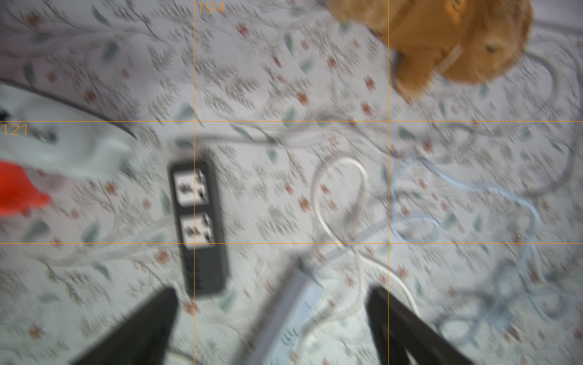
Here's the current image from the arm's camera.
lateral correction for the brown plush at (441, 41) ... right
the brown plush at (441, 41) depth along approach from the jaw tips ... 0.263 m
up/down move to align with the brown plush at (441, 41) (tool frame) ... 0.122 m up
